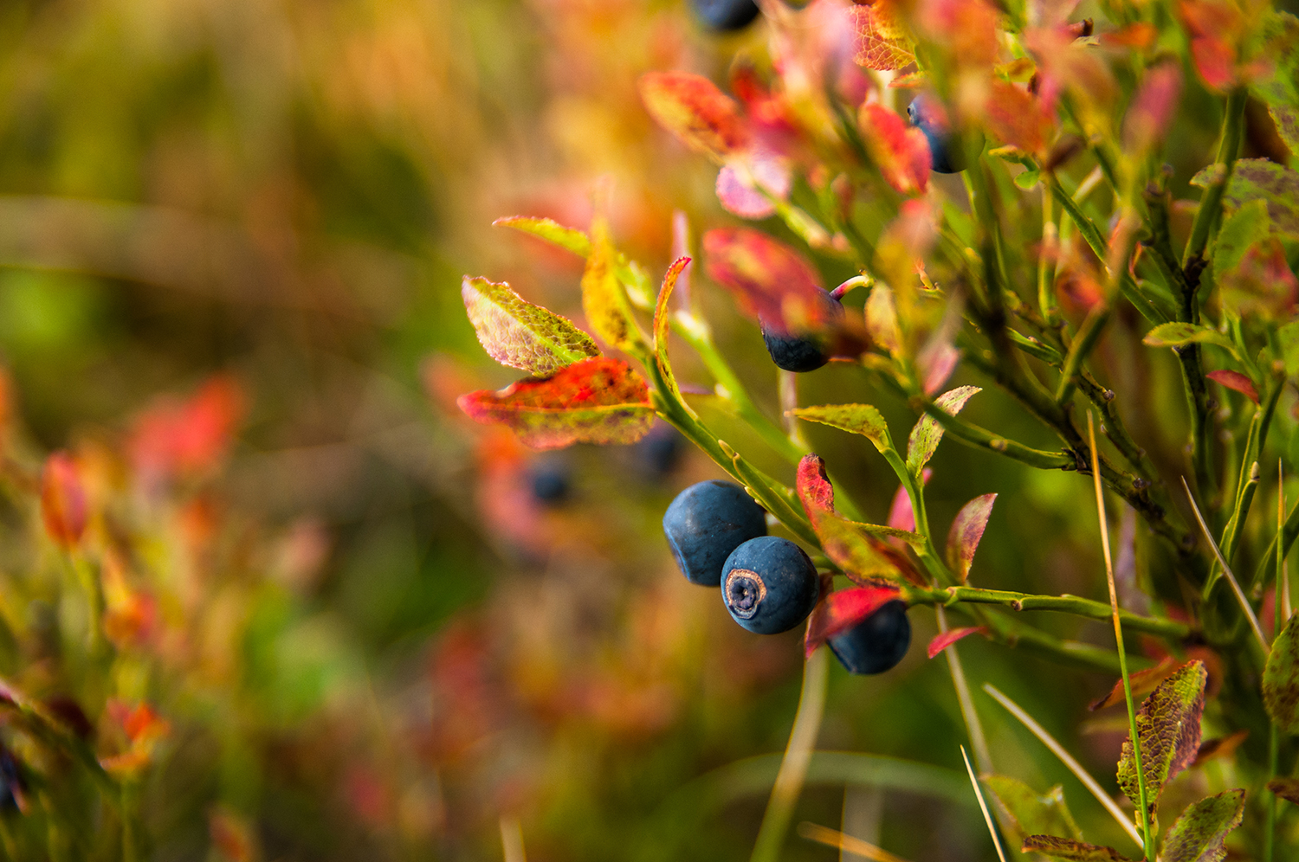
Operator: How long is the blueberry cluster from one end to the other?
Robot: 0.023 m.
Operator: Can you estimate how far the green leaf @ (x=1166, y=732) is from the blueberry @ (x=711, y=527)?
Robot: 0.038 m.
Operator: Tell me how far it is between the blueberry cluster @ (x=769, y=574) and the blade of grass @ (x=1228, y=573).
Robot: 0.035 m.
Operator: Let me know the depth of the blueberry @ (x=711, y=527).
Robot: 0.087 m.
